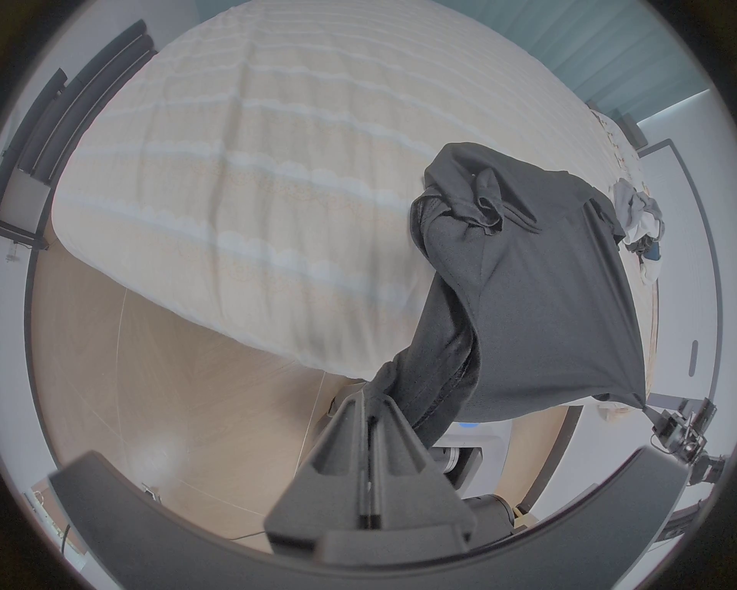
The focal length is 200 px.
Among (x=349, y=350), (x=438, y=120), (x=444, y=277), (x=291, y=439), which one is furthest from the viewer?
(x=291, y=439)

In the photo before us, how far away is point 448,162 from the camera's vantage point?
144 millimetres

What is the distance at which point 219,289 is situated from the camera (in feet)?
0.438

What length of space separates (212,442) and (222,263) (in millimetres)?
713

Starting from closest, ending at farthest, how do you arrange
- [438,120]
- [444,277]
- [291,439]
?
1. [444,277]
2. [438,120]
3. [291,439]

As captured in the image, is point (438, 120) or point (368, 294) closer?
point (368, 294)

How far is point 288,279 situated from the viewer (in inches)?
5.62

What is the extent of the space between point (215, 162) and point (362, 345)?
207 millimetres

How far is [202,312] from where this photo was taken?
0.132 m

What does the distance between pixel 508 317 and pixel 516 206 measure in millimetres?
116

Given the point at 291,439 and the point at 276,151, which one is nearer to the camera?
the point at 276,151

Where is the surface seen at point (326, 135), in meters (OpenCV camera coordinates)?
(-0.037, -0.148, 0.153)

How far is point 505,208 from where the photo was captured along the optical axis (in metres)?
0.175

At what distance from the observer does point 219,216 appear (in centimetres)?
13.3

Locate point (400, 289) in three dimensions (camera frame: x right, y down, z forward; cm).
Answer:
(2.7, -0.4, 15.7)

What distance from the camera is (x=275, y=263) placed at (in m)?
0.141

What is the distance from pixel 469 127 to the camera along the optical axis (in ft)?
0.608

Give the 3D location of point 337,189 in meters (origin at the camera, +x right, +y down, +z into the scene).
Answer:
(-0.024, -0.087, 0.152)

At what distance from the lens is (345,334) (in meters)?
0.151

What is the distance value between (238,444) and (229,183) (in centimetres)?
72.8

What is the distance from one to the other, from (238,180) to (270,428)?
0.650 metres

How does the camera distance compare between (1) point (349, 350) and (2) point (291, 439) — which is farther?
(2) point (291, 439)

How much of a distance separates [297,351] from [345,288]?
6.2cm
